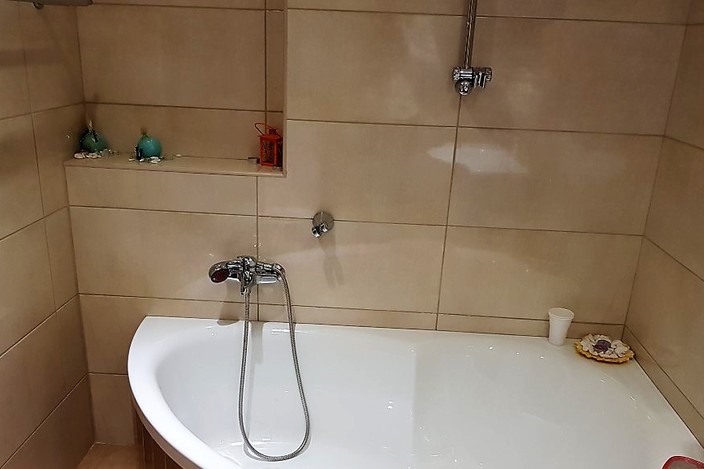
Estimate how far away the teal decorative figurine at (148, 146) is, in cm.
201.1
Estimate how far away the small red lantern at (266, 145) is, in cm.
201.4
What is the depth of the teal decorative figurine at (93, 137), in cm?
204.6
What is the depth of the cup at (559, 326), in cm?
200.1
